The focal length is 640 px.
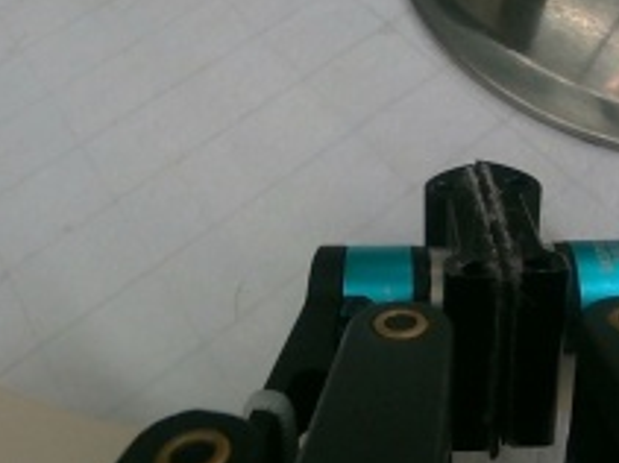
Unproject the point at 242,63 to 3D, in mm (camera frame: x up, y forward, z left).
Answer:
(38, 147, 15)

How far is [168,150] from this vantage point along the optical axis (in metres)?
0.139

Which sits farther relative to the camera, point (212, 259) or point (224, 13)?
point (224, 13)

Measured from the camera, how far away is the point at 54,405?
0.107 meters

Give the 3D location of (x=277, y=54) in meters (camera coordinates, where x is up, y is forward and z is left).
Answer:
(0.041, 0.146, 0.007)

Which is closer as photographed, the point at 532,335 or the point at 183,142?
the point at 532,335

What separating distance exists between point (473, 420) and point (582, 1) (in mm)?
96

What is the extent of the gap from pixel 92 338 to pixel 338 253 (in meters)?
0.057

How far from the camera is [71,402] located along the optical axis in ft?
0.363

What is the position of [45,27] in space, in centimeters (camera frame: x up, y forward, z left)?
(5.1, 16.9, 6.5)

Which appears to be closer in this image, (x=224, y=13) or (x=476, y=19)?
(x=476, y=19)

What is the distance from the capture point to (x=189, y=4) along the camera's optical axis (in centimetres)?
16.1

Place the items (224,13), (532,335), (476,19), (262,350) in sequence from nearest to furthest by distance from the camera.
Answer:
(532,335)
(262,350)
(476,19)
(224,13)

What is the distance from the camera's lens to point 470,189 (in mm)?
87

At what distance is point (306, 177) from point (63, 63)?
72mm

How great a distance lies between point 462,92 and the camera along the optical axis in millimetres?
129

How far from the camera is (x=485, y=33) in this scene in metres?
0.131

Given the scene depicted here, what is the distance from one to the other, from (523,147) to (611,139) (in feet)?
0.054

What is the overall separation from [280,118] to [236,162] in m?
0.013

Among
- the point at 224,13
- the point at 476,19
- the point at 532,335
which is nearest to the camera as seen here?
the point at 532,335

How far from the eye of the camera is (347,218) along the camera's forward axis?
4.77 inches

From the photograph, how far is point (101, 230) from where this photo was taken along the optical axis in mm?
133

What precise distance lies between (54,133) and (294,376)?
10.1 cm
